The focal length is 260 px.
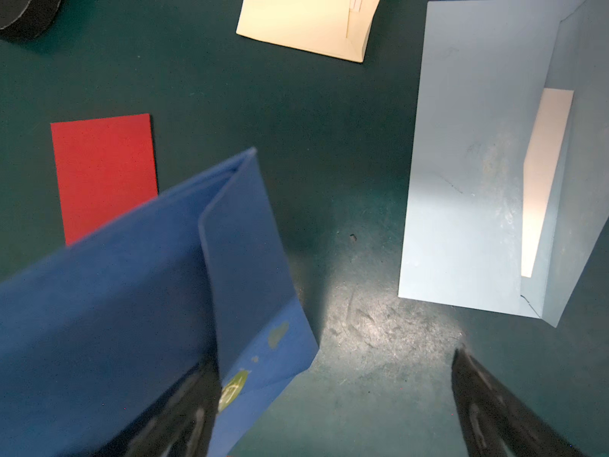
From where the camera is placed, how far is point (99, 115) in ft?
0.876

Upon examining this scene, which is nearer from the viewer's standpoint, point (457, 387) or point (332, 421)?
point (457, 387)

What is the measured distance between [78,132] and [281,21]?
223 millimetres

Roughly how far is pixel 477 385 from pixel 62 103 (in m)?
0.387

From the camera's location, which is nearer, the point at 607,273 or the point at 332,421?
the point at 607,273

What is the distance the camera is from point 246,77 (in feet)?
0.742

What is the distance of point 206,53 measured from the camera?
0.233 m

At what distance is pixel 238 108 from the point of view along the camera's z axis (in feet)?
0.756

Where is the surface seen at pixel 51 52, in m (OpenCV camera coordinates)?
(-0.242, -0.159, 0.273)

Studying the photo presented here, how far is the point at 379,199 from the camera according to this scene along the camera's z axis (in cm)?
20.7

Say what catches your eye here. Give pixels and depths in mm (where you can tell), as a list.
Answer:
- light blue envelope (474, 178): 185 mm
- red card (102, 170): 273 mm
- gold sticker (233, 390)

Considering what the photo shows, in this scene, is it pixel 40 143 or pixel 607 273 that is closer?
pixel 607 273

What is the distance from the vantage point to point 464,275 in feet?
0.637

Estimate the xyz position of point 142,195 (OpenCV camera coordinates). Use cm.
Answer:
(-15.3, -2.9, 26.3)

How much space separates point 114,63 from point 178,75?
67 millimetres

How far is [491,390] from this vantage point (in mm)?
71

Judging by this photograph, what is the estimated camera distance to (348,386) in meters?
0.231

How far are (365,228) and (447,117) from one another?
10.3 centimetres
